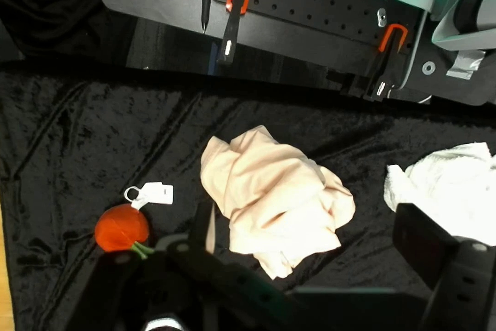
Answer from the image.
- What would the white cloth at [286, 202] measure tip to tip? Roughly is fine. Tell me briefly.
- Along its longest axis, the white cloth at [286, 202] measures 0.28 meters.
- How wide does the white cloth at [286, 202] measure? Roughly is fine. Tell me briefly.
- The span of the white cloth at [286, 202] from edge to edge is 0.18 meters.
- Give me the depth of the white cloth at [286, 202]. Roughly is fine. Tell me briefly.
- The depth of the white cloth at [286, 202] is 0.47 meters.
